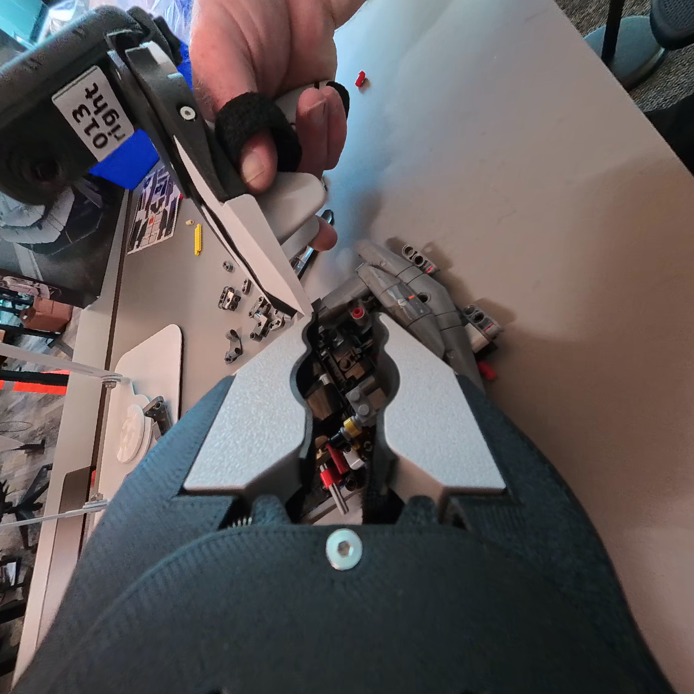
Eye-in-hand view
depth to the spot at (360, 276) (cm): 15.4
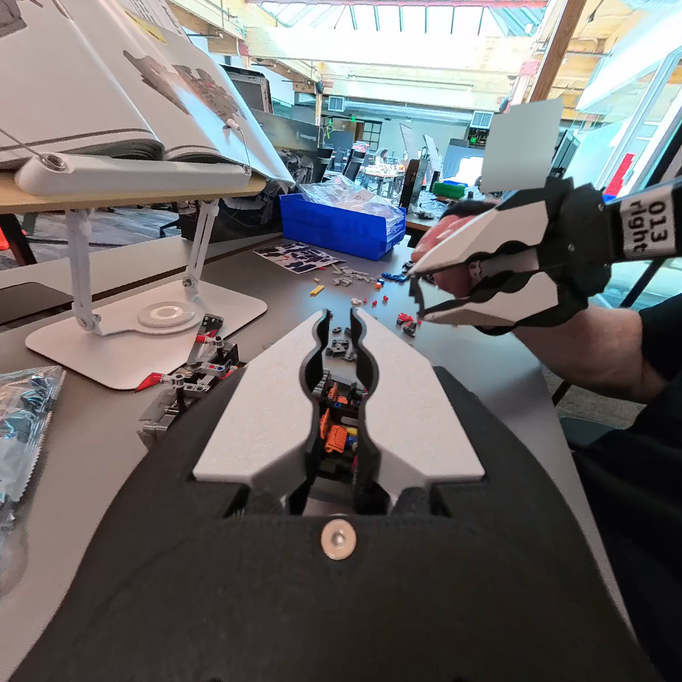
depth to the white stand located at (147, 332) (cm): 32.7
